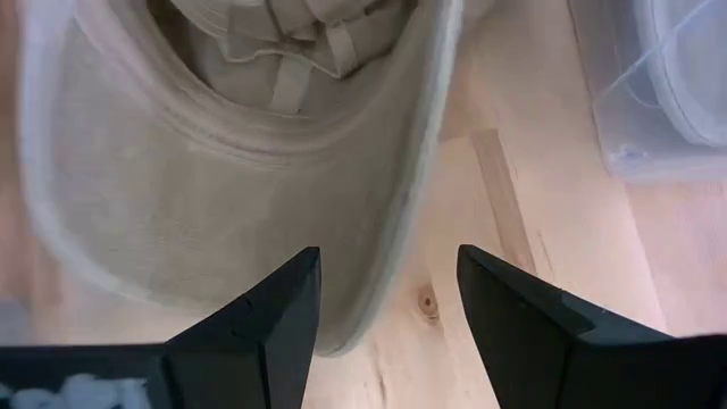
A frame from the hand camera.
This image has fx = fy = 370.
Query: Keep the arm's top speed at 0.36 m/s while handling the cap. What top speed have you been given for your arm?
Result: 0.36 m/s
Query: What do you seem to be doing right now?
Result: You seem to be reaching your open gripper toward the brim of a cap, perhaps to pick it up.
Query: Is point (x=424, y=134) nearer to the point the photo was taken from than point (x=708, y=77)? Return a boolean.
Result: true
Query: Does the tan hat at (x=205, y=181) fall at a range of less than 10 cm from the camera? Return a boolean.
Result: false
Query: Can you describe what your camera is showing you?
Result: Two black gripper fingers are open over a light wooden surface with a tan cap, a clear plastic container at the upper right, and a dark-edged object holding white pieces at the lower left.
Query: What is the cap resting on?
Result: A light wooden surface
